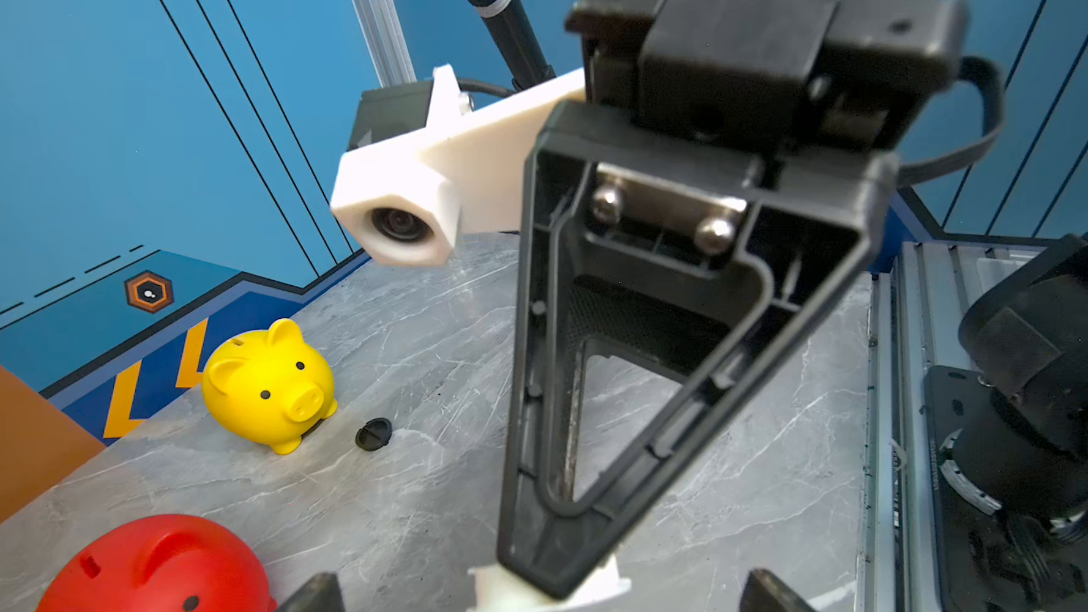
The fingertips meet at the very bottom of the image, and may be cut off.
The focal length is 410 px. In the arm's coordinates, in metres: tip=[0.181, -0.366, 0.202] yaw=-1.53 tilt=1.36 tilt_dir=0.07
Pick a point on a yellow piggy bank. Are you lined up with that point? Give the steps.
Yellow piggy bank: at (268, 386)
Going straight down, the gripper lands at: (544, 593)
Error right in the image: about -0.265 m
Error up in the image: about 0.231 m
Image right, in the arm's axes = (cos(yaw), sin(yaw)) = (cos(-1.53), sin(-1.53)) = (0.041, -0.999)
Image up, in the arm's axes = (-sin(yaw), cos(yaw)) = (0.999, 0.041)
Move = error right * image right + error up * image up = -0.265 * (0.041, -0.999) + 0.231 * (0.999, 0.041) = (0.220, 0.274) m
Goal = tip + move = (0.181, -0.366) + (0.220, 0.274) = (0.401, -0.092) m
Distance to move = sqrt(0.220^2 + 0.274^2) = 0.351 m
Lined up (within 0.02 m)? 0.351 >= 0.02, so no
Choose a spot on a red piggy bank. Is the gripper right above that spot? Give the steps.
Red piggy bank: at (159, 595)
Going straight down, the gripper lands at: (544, 593)
Error right in the image: about -0.226 m
Error up in the image: about 0.056 m
Image right, in the arm's axes = (cos(yaw), sin(yaw)) = (cos(-1.53), sin(-1.53)) = (0.041, -0.999)
Image up, in the arm's axes = (-sin(yaw), cos(yaw)) = (0.999, 0.041)
Move = error right * image right + error up * image up = -0.226 * (0.041, -0.999) + 0.056 * (0.999, 0.041) = (0.047, 0.228) m
Goal = tip + move = (0.181, -0.366) + (0.047, 0.228) = (0.228, -0.138) m
Distance to move = sqrt(0.047^2 + 0.228^2) = 0.233 m
Lined up (within 0.02 m)? 0.233 >= 0.02, so no
